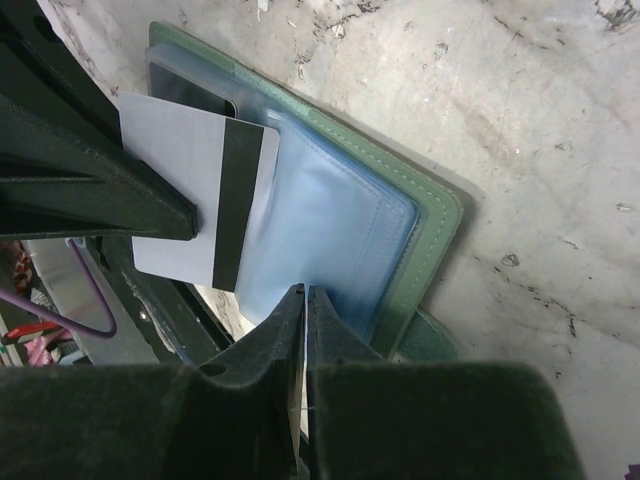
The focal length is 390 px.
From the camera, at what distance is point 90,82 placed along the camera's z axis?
13.5 centimetres

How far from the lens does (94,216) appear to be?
5.75 inches

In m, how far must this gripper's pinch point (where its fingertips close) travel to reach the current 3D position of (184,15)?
0.126

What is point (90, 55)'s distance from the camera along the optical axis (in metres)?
0.246

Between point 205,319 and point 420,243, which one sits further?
point 205,319

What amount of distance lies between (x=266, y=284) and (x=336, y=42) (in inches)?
3.72

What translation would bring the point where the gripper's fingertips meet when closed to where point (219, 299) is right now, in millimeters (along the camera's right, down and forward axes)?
(-55, 14, 82)

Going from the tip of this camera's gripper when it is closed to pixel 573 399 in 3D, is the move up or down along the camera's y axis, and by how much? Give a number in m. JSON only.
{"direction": "down", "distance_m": 0.021}

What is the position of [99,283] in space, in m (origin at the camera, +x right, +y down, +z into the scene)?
(-0.253, 0.046, 0.439)

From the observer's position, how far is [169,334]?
0.320m

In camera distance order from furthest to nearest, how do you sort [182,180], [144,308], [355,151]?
[144,308], [182,180], [355,151]

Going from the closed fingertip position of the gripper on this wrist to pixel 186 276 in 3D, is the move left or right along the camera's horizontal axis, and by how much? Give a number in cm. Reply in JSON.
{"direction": "left", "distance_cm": 5.6}

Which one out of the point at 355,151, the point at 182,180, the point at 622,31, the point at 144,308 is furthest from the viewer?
the point at 144,308

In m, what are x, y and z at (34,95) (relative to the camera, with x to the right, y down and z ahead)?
(-0.088, -0.045, 0.119)

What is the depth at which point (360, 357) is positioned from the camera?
82 mm

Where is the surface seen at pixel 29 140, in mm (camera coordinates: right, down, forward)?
(-96, -33, 126)

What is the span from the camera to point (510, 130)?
0.089m

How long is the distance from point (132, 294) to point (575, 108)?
0.366 m

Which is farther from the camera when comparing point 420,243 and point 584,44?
point 420,243

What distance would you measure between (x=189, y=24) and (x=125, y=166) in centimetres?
7.1

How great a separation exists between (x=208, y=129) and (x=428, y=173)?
0.074m

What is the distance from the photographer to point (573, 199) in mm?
85

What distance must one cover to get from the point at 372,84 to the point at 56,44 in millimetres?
108

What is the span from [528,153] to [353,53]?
2.19 inches

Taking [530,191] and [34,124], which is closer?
[530,191]

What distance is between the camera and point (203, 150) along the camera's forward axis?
137 millimetres

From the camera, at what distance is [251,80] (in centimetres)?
14.0
